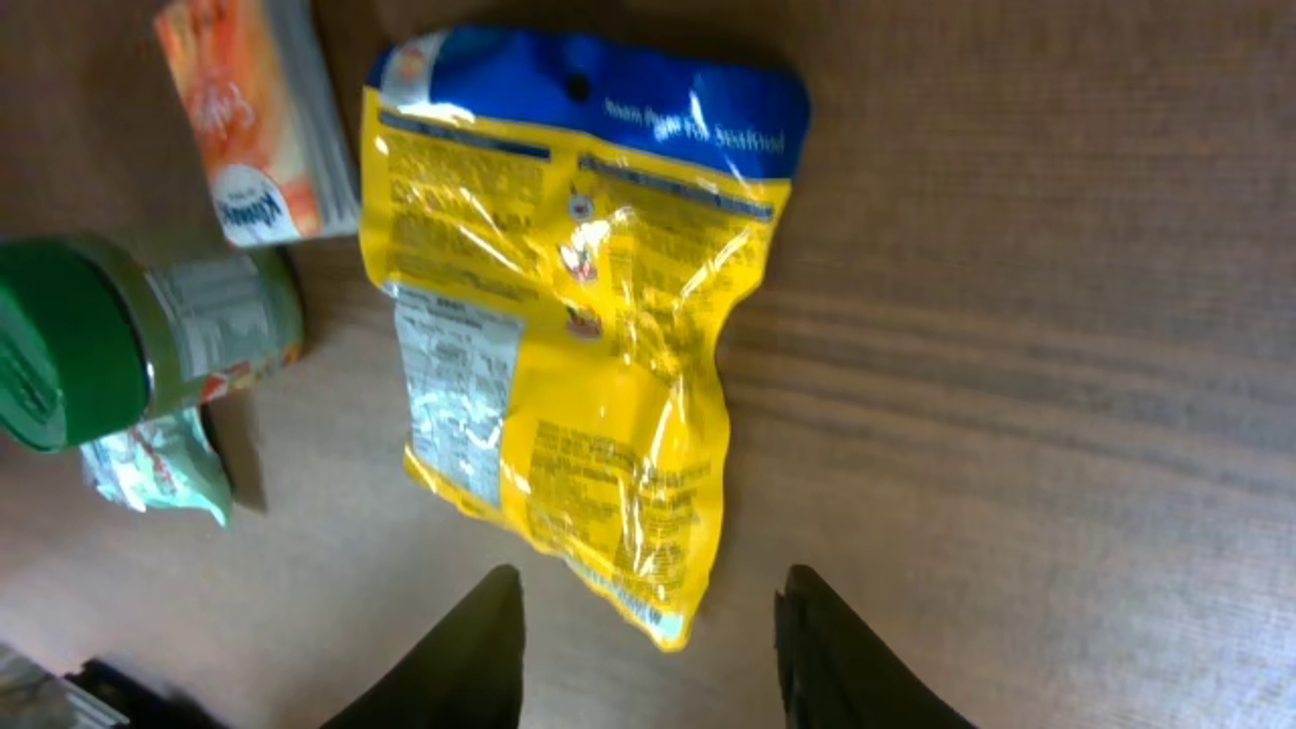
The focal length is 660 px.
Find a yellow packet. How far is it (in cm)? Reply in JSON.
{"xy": [578, 160], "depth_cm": 17.0}
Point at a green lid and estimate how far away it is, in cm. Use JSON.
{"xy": [73, 381], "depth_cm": 19.1}
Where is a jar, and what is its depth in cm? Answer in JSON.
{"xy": [132, 341], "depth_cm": 20.2}
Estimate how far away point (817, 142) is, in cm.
15.4
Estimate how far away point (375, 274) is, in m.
0.205
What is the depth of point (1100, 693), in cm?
16.4
